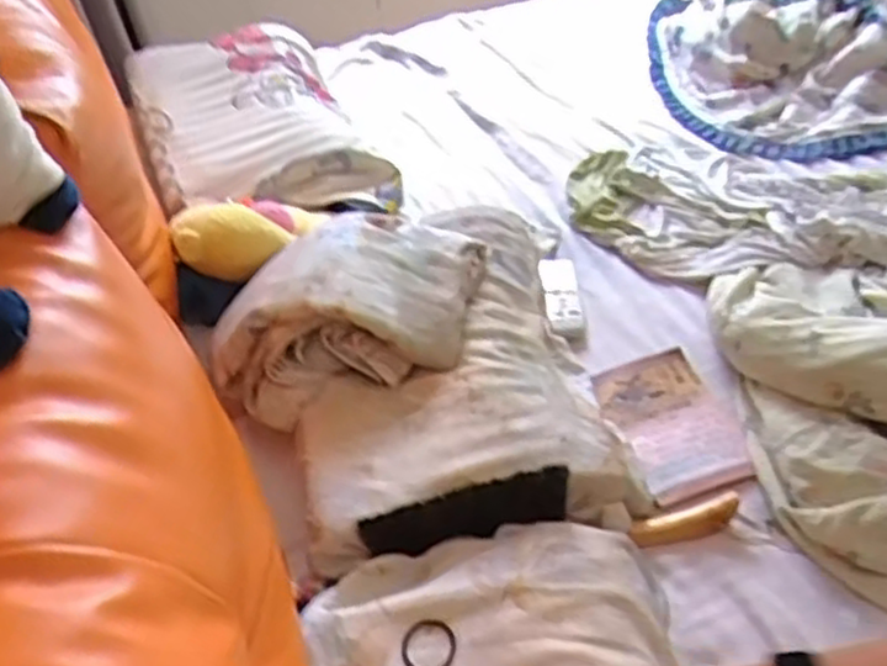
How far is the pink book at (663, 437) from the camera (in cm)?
108.2
